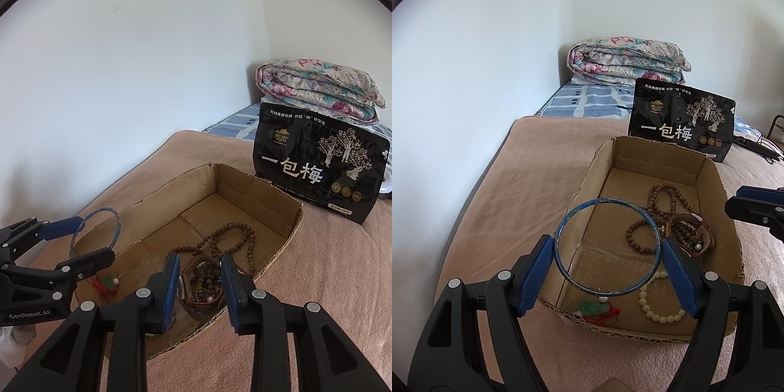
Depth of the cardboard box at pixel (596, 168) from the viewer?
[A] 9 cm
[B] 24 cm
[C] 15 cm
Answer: B
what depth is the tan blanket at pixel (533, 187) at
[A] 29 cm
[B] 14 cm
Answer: A
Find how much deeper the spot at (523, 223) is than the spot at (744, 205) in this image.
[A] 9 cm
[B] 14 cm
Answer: B
